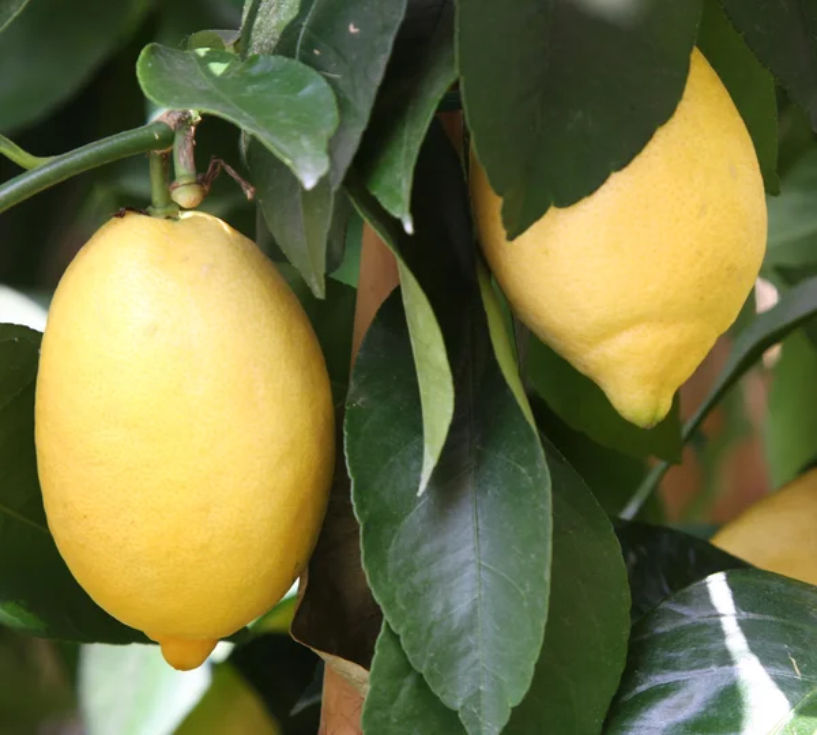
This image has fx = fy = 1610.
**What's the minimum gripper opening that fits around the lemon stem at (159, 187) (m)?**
about 0.004 m

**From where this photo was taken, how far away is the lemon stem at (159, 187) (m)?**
about 0.362 m

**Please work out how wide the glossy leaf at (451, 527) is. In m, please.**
about 0.040 m

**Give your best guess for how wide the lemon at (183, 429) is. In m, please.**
about 0.063 m

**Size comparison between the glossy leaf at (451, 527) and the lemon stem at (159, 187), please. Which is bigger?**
the glossy leaf

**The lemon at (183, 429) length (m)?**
about 0.095 m

